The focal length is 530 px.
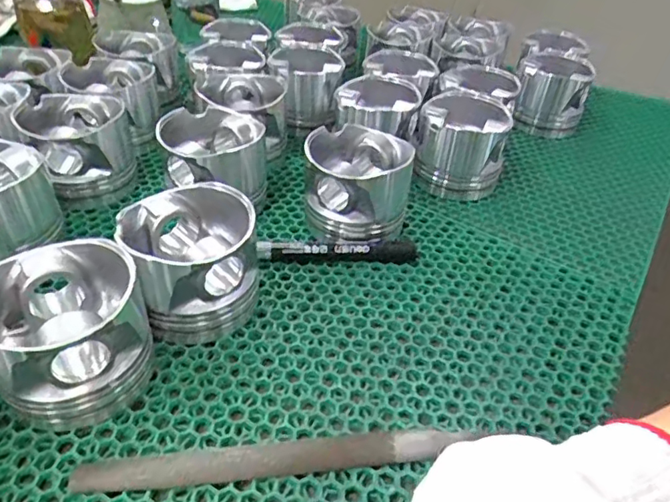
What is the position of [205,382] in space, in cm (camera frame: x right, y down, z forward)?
(-8.2, 8.3, 33.6)

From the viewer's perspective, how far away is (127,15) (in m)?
0.705

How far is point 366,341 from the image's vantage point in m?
0.370

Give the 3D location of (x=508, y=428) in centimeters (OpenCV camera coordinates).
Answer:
(10.6, 10.9, 32.7)

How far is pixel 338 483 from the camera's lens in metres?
0.292

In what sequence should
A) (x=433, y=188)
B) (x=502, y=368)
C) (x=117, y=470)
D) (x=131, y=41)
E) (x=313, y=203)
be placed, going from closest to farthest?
(x=117, y=470) < (x=502, y=368) < (x=313, y=203) < (x=433, y=188) < (x=131, y=41)

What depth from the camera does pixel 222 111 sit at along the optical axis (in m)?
0.476

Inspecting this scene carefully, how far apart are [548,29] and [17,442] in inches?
29.73

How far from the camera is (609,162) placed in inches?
24.09

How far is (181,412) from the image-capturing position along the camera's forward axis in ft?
1.050

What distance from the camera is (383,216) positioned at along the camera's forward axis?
44.1 centimetres

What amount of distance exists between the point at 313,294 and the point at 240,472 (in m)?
0.146

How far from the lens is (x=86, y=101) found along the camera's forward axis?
1.568ft

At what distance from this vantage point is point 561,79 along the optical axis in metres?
0.590

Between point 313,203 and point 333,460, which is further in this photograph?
point 313,203

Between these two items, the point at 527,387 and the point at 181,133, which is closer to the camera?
the point at 527,387

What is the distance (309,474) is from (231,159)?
25.8cm

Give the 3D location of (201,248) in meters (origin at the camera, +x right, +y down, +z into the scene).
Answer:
(-0.085, -0.001, 0.342)

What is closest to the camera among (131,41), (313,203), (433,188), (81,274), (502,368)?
(81,274)

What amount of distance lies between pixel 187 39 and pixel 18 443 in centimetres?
61.0

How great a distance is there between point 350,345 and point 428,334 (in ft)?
0.190

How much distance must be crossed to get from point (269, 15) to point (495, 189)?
0.556 metres

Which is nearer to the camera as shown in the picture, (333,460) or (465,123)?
(333,460)
